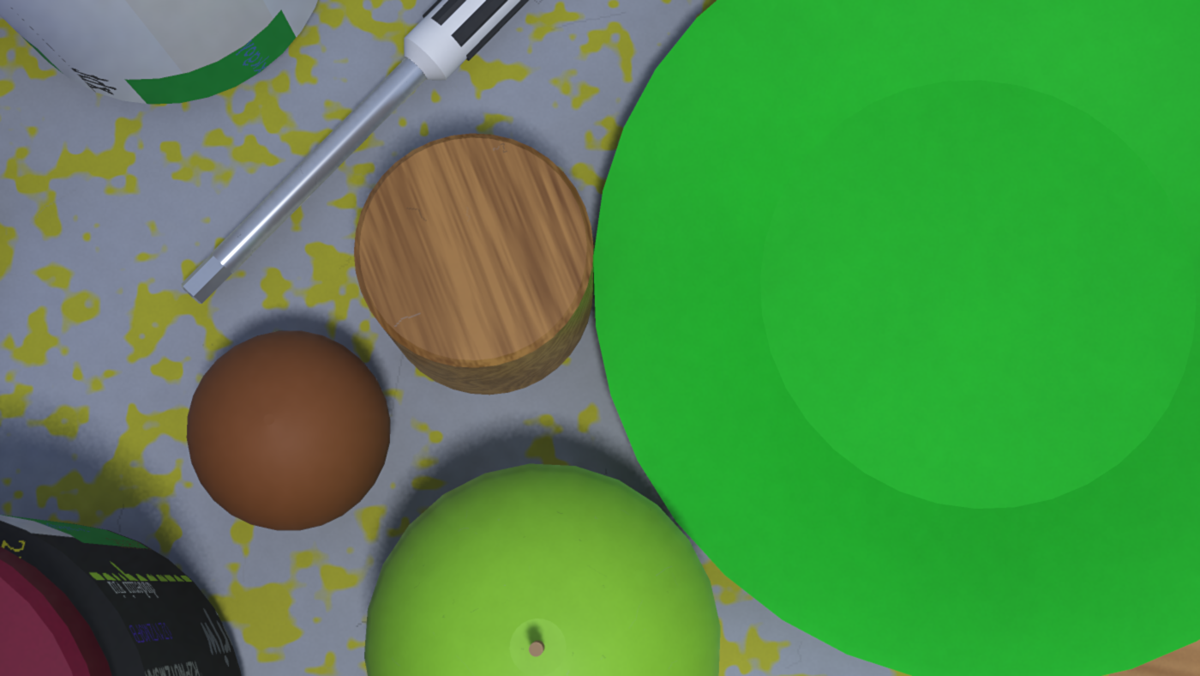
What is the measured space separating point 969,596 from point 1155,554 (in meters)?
0.042

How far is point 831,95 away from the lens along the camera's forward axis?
0.359 meters

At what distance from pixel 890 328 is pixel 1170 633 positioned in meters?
0.089

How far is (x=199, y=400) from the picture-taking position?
319 millimetres

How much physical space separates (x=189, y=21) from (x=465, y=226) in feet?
0.235

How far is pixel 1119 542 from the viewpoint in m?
0.339

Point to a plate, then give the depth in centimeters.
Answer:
[923, 322], 35.3 centimeters

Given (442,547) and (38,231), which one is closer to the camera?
(442,547)

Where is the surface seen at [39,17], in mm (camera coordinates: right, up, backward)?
(-112, 64, -307)

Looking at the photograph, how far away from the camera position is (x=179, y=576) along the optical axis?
0.334 meters

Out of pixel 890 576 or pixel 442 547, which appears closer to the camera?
pixel 442 547

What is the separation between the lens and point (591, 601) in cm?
28.3

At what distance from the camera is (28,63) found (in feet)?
1.200

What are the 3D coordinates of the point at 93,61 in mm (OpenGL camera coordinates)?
(-109, 59, -331)

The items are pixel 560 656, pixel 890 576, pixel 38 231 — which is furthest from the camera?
pixel 38 231

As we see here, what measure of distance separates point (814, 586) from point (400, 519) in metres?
0.094

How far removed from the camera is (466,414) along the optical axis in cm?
35.3

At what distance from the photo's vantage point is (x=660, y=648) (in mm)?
286
